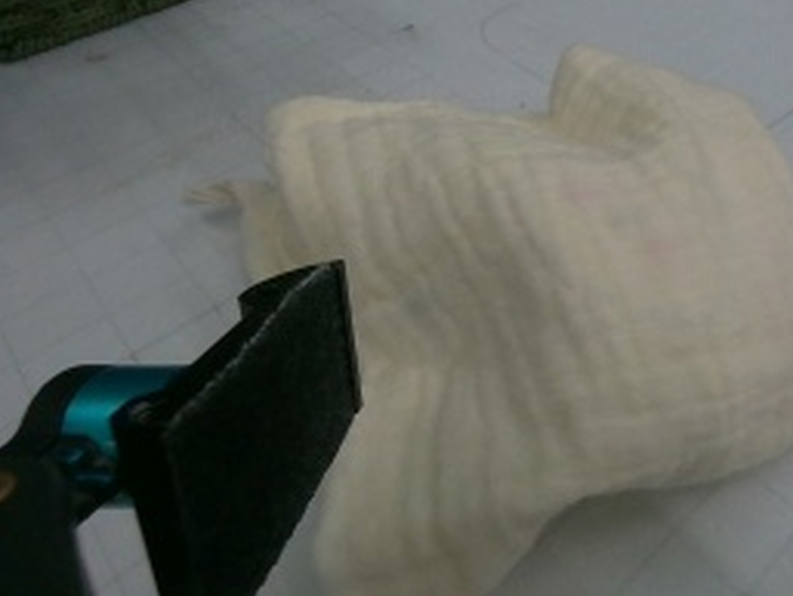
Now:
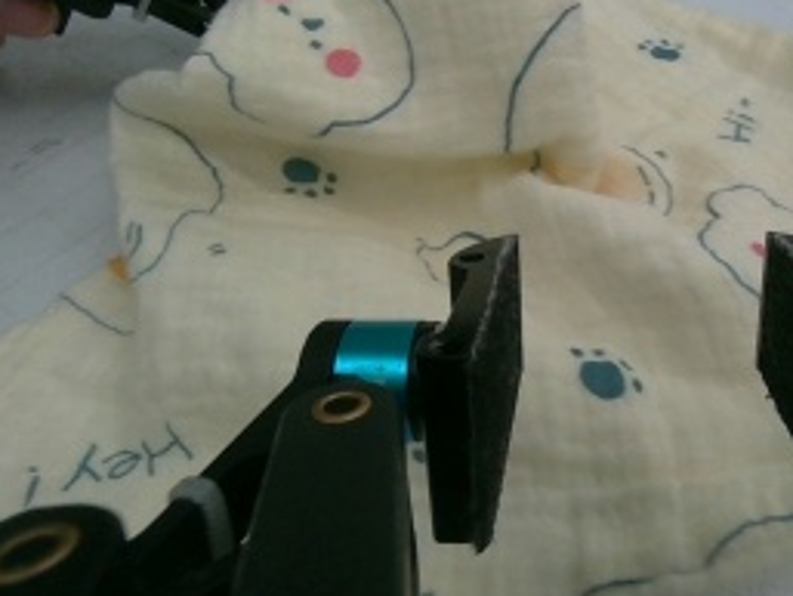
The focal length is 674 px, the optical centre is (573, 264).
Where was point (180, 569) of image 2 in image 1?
on the gripper
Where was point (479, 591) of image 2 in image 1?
out of view
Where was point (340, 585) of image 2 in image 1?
on the gripper
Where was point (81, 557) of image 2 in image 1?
on the gripper
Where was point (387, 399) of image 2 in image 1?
on the gripper
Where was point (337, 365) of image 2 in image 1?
on the gripper
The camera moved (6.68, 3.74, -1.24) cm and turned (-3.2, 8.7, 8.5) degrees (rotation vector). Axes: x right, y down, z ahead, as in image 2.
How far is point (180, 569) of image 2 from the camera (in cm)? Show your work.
Same point in image 1: it moves with the camera, so can't triangulate
Depth by eye ≈ 5.9 cm
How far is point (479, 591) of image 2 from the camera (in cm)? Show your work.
Same point in image 1: out of view, so can't triangulate
Depth by eye ≈ 12.8 cm
